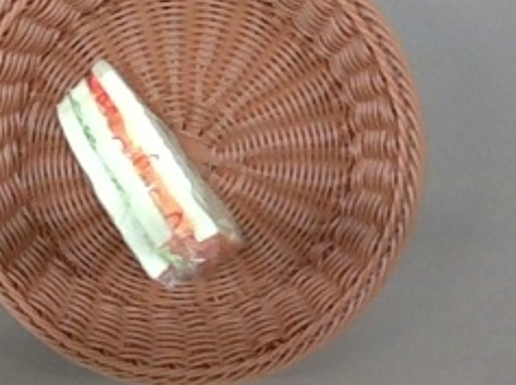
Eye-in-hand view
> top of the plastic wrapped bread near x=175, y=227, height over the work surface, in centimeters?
13.0 centimeters.
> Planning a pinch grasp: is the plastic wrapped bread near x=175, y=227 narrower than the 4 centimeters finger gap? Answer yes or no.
No.
